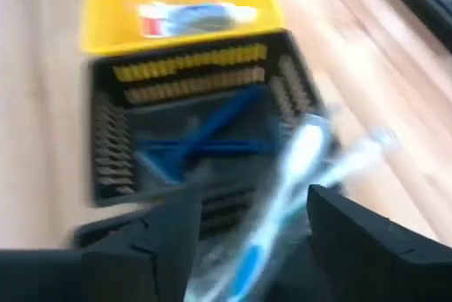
Suppose a gust pushed the toothpaste tube at (168,20) leftward in the camera's view. Would that bring it nearer to the toothbrush at (304,151) side to side?
[A] no
[B] yes
[A]
If the robot clears objects from left to right in the image, which does it pick first, the toothpaste tube at (168,20) or the toothbrush at (304,151)?
[A] the toothpaste tube
[B] the toothbrush
[A]
If a sensor reports each object's distance from the lens in meters, which reading would be higher, the toothpaste tube at (168,20) or the toothbrush at (304,151)?
[A] the toothpaste tube
[B] the toothbrush
[A]
A helper must lay a rope straight from the camera to one object. Which requires the longest rope, the toothpaste tube at (168,20) or the toothbrush at (304,151)?
[A] the toothbrush
[B] the toothpaste tube
[B]
